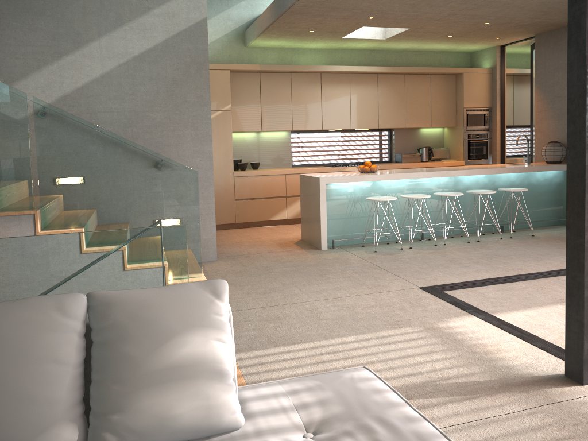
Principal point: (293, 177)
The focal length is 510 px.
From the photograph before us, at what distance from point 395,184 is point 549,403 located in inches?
168

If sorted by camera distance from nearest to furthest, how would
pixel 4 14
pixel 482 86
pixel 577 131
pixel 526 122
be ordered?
pixel 577 131 → pixel 4 14 → pixel 482 86 → pixel 526 122

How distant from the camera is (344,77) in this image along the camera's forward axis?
8619 mm

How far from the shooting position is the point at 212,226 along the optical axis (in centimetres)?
583

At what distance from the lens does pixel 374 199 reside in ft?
20.0

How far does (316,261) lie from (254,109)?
336 centimetres

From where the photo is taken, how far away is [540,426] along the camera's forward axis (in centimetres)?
234

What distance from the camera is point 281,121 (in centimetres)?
834

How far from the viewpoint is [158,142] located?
18.4ft

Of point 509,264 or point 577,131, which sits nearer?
point 577,131

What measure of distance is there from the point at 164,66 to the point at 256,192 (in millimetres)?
3002

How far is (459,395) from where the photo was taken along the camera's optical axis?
2.64 m

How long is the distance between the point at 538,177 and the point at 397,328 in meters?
4.80

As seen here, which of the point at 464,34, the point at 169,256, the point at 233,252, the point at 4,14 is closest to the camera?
the point at 169,256

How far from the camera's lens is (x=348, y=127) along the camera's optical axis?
28.5 feet

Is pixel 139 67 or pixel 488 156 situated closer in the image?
pixel 139 67

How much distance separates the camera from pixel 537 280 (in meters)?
4.75

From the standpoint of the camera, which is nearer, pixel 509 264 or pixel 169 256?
pixel 169 256

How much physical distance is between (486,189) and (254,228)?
11.5 ft

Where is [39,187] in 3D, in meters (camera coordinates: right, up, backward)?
(-2.04, -0.08, -4.07)

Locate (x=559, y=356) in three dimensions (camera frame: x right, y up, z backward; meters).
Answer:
(1.60, -1.08, -3.05)

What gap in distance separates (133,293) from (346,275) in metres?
3.56

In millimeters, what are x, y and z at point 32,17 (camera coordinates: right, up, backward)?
(-2660, 1631, -5161)
